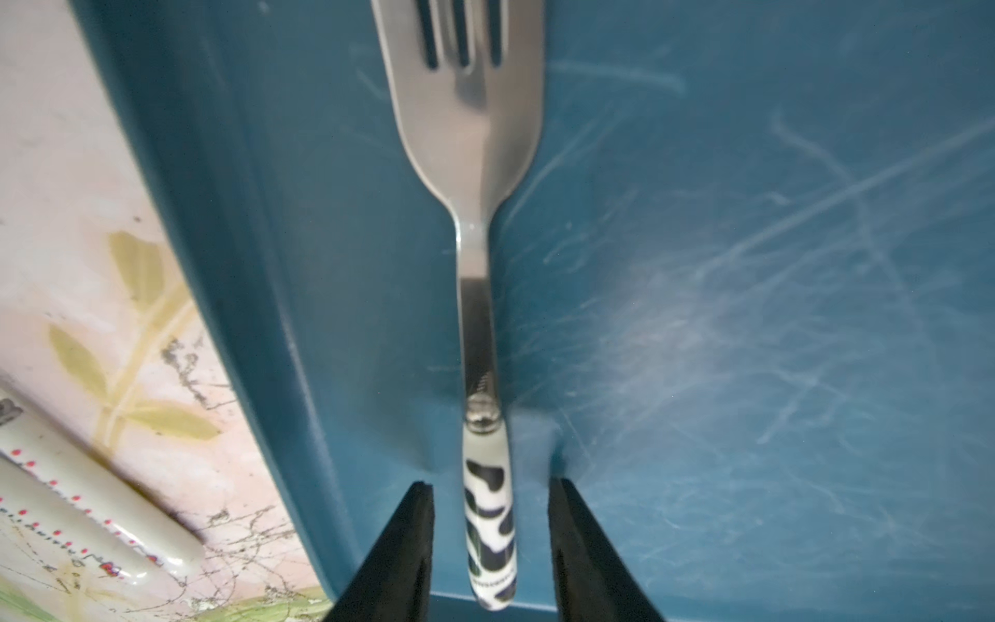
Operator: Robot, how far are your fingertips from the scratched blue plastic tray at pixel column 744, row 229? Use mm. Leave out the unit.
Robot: 84
